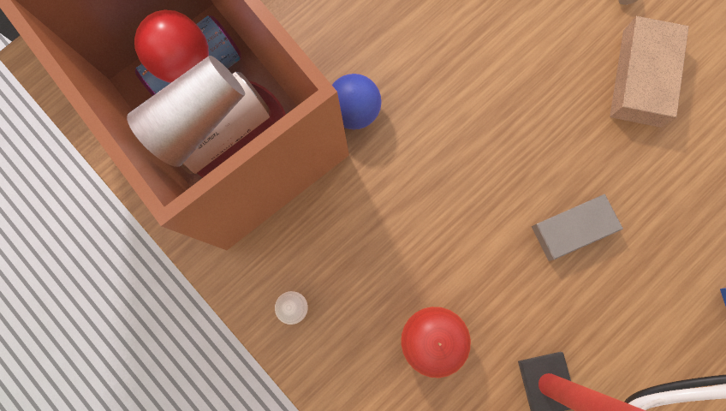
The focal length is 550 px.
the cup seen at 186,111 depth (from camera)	552 mm
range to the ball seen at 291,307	656 mm
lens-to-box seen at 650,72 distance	696 mm
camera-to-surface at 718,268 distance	690 mm
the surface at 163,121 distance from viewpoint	551 mm
